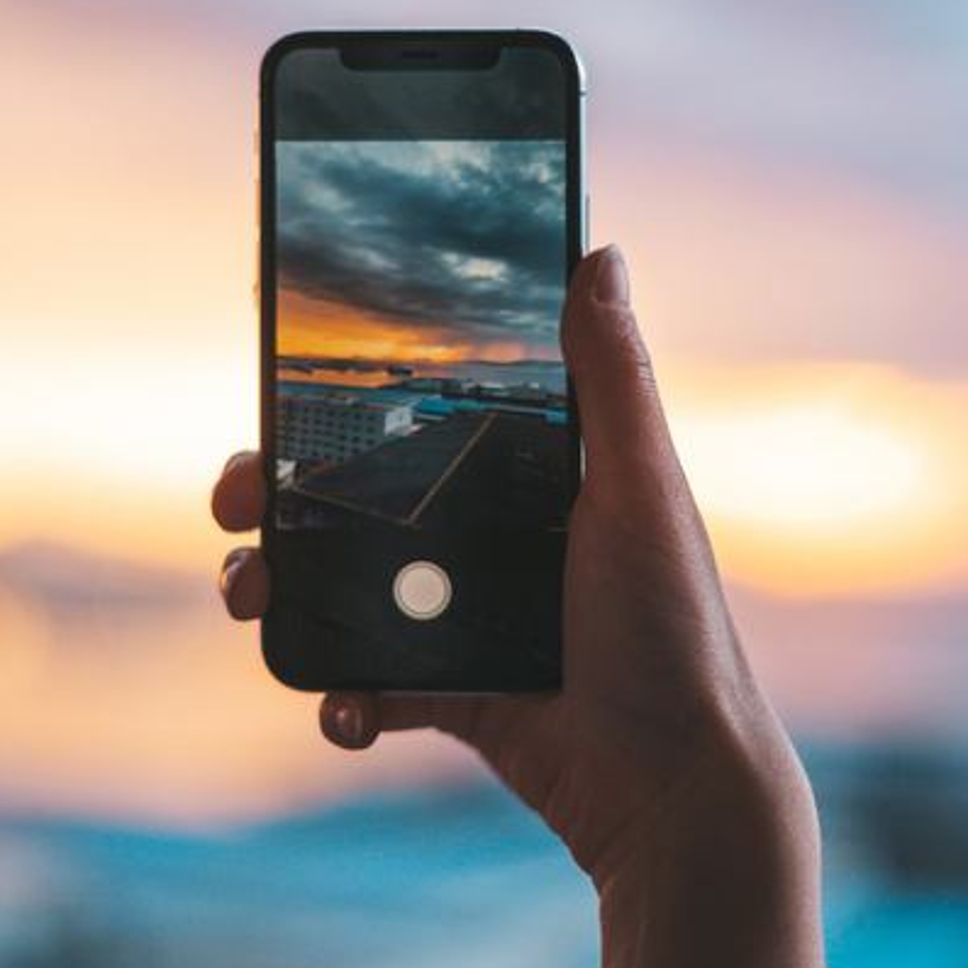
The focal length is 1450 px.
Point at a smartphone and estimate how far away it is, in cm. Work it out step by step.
Location: (415, 357)
Edge pixels: (415, 688), (420, 35)
Size in the image = sqrt((420 - 415)^2 + (688 - 35)^2) = 653 px
Actual size ≈ 14.2 cm
Depth = focal length * actual size / size in the image = 1450 * 14.2 / 653 = 31.5 cm
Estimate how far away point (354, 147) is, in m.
0.315
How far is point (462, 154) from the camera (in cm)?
31.4
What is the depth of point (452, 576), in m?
0.314
